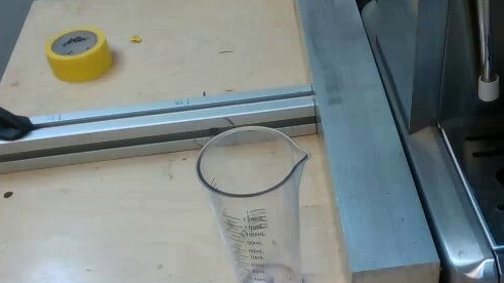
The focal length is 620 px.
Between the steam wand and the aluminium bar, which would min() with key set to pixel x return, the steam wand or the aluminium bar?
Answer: the aluminium bar
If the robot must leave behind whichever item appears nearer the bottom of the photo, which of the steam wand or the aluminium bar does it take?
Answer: the steam wand
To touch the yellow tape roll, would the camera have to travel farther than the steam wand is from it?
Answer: yes
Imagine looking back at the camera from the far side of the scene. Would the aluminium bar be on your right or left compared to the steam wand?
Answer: right
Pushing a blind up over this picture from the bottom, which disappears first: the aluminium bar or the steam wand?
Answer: the aluminium bar
